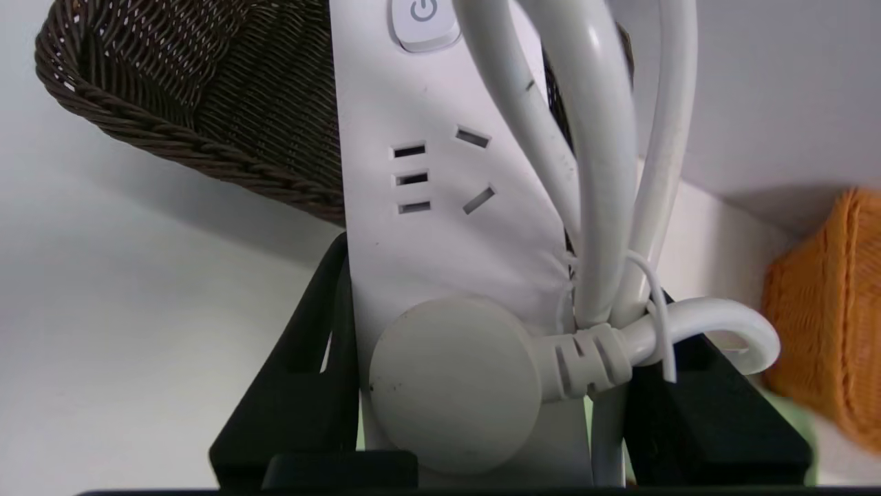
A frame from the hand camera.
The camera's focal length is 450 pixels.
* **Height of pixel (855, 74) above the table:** 16 cm
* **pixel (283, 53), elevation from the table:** 2 cm
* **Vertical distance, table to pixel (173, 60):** 4 cm
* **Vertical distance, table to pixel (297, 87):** 2 cm
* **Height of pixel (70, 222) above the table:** 0 cm
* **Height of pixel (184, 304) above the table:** 0 cm
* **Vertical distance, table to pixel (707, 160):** 4 cm
